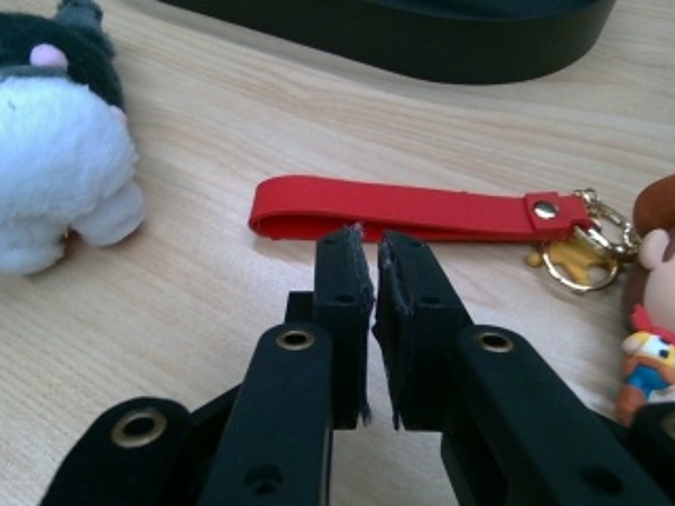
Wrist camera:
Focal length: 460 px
(1) What's the camera depth reading for the red strap at (399, 209)? (in cm) Reply in plain English.
Solution: Estimated at 14.6cm.
(2) What's the depth to the point at (114, 104)? (in cm) Reply in plain English.
Solution: It's 16.7cm away.
(3) Give me the depth of the point at (667, 334). (in cm) Reply in plain English.
Solution: 11.9cm, roughly.
(4) How far into the scene is the plush at (22, 167), counting from the camera? (in cm) Reply in plain English.
Solution: Close to 11.6cm.
(5) What depth would a depth sensor at the camera report for the point at (197, 384)? (in cm) Reply in plain English.
Solution: Around 12.7cm.
